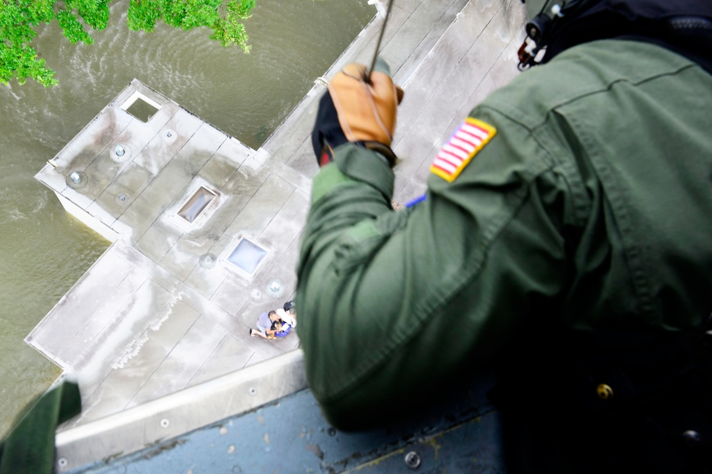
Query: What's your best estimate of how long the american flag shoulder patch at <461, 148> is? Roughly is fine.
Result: 8 centimeters.
